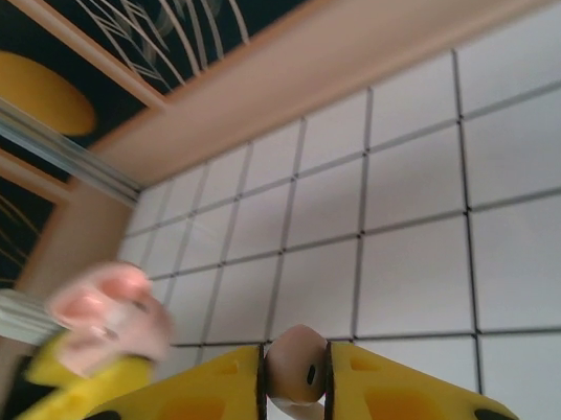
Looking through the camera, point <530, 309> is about 26.7 cm away.
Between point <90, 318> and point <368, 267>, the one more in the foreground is point <90, 318>.
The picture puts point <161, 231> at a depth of 67.3 cm.
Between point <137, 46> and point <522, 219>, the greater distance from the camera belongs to point <137, 46>.
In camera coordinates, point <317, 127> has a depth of 52.7 cm.
